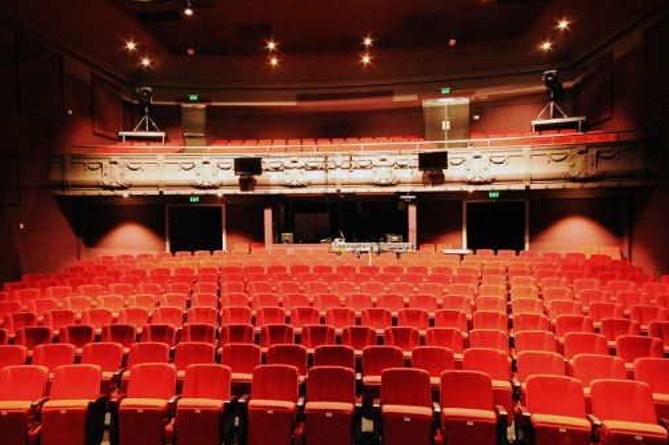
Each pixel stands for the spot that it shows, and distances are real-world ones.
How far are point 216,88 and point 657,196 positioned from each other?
13280 millimetres

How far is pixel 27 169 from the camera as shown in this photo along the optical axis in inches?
424

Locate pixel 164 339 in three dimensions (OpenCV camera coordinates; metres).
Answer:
(-1.97, 1.35, 5.34)

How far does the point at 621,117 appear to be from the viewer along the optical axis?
12.0 metres

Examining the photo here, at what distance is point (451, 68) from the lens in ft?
51.7

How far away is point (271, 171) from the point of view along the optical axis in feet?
41.5

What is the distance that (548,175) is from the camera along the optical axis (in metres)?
11.6

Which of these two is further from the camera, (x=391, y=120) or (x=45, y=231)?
(x=391, y=120)

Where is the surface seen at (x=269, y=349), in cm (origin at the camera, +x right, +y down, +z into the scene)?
(-65, 128, 467)

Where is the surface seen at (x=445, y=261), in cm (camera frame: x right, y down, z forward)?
(237, 84, 1015)

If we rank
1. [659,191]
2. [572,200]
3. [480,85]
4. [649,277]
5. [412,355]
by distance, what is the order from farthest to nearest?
[480,85], [572,200], [659,191], [649,277], [412,355]

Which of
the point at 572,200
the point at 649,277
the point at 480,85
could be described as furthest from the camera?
the point at 480,85

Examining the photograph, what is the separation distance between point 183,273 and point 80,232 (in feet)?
20.2

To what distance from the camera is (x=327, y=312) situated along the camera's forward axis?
6254mm

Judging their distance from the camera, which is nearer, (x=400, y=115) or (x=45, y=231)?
(x=45, y=231)

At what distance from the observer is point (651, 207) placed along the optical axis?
10892 millimetres

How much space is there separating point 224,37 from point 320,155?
5.08 meters

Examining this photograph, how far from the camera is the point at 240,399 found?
384cm

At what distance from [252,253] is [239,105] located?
7.14 m

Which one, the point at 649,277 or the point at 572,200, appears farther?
the point at 572,200

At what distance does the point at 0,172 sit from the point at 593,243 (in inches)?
568

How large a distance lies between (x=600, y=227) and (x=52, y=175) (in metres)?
14.2

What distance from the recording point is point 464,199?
1355cm
